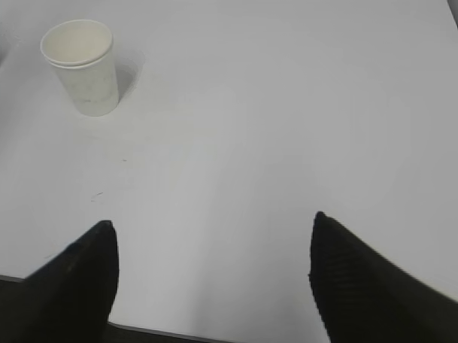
Operator question: how far should I jog the arm left/right and up/down to center on the cup seen at [83, 67] in m? -> left by 0.128 metres; up by 0.010 metres
Along the gripper's pointing direction, would the cup seen at [83, 67] lie beyond a 0.2 metres advance? Return a boolean. -> true
